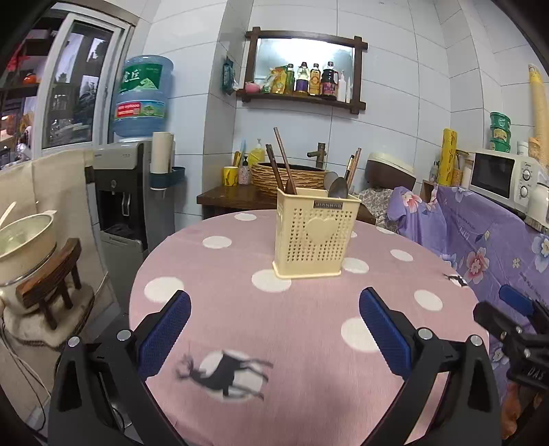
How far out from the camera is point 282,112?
111.8cm

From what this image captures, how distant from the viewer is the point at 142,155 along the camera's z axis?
654 mm

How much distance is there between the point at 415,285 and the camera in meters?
0.36

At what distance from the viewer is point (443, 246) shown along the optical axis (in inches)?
31.23

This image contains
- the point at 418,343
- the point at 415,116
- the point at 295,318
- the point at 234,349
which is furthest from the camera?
the point at 415,116

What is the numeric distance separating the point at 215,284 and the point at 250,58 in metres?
1.33

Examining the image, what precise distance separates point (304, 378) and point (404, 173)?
1080 mm

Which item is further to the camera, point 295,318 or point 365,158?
point 365,158

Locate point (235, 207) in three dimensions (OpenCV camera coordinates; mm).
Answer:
(-167, -98, 872)

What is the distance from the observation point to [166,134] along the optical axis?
65.9cm

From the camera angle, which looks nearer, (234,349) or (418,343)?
(418,343)

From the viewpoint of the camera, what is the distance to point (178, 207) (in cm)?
98.5

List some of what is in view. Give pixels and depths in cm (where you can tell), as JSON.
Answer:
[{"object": "round pink polka-dot table", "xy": [309, 326], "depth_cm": 26.8}, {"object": "small wooden stool", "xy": [48, 285]}, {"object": "cream perforated utensil holder", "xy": [314, 233], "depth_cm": 34.7}, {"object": "microwave", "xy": [501, 178]}, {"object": "water dispenser", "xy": [127, 199]}]

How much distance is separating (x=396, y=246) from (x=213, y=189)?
86.4cm

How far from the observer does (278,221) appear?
36.8 centimetres

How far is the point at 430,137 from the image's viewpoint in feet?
3.33

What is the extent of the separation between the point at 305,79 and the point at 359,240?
960 mm

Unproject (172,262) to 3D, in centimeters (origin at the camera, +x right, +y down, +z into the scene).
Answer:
(-20.3, 6.5, 38.0)
